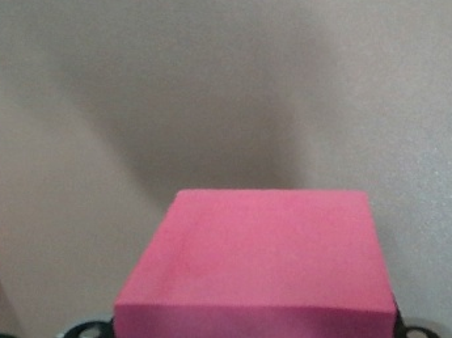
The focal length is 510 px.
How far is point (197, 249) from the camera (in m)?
0.138
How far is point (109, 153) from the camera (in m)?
0.225
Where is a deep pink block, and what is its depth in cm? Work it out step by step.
Position in the image: (256, 311)
Endpoints: (115, 305), (393, 305)
Apparent size = 393 − 115 = 278 px
True size ≈ 6.3 cm
Distance = focal length × true size / apparent size = 510 × 6.3 / 278 = 11.6 cm
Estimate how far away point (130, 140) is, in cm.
22.4
